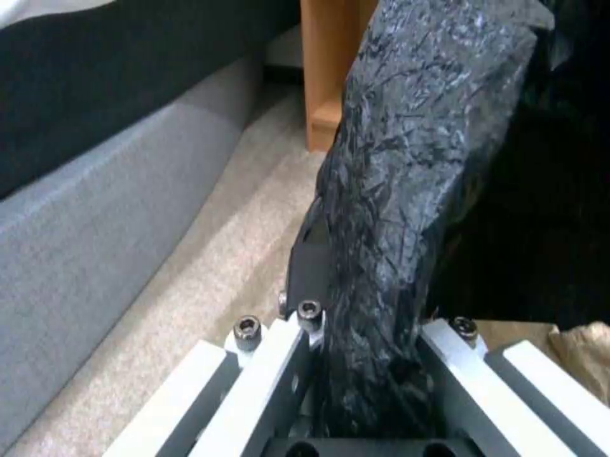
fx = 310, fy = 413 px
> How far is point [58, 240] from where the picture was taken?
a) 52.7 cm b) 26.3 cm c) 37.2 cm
c)
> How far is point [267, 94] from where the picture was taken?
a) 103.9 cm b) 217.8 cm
a)
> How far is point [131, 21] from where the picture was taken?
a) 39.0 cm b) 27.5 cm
a)
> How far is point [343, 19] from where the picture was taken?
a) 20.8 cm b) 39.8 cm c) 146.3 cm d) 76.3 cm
d)
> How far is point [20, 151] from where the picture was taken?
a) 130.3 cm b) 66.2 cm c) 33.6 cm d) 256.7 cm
c)
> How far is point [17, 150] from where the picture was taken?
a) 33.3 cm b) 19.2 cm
a)
